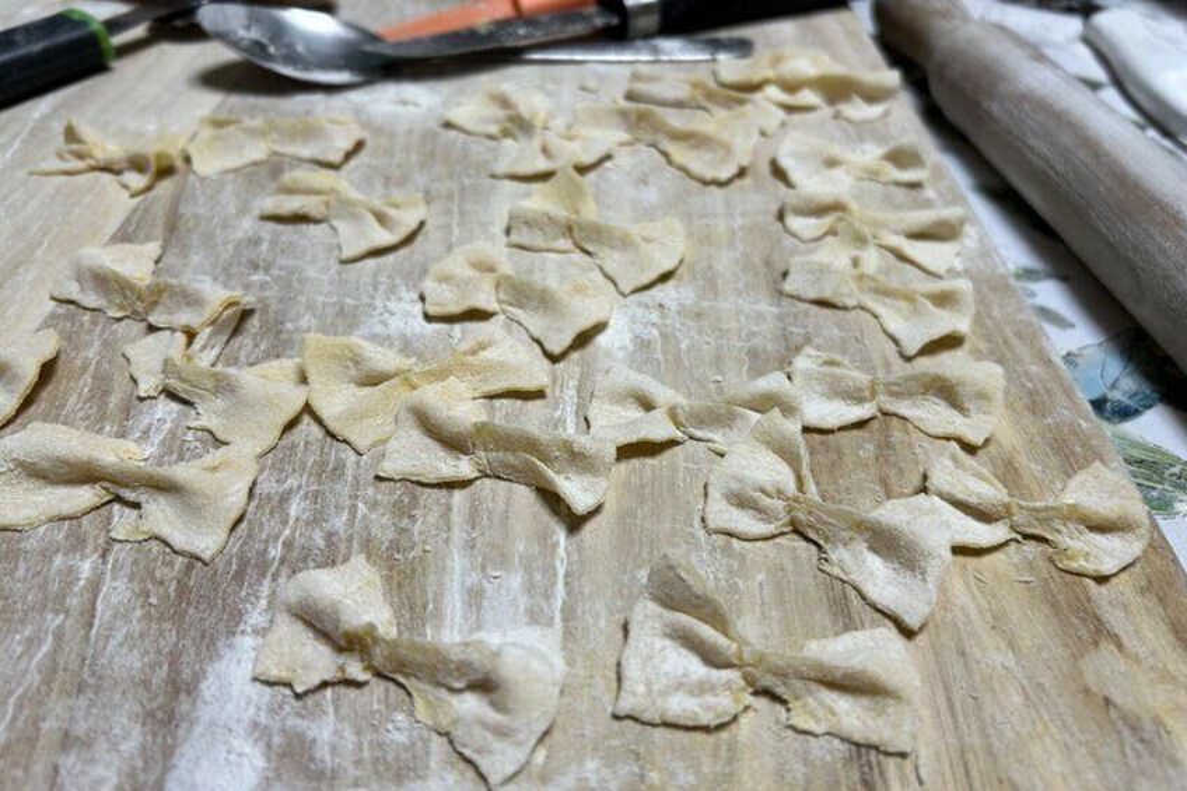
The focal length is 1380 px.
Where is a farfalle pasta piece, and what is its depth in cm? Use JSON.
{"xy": [732, 669], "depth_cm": 24.6}
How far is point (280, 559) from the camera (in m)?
0.264
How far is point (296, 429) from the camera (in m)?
0.288
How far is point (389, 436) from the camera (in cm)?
28.6
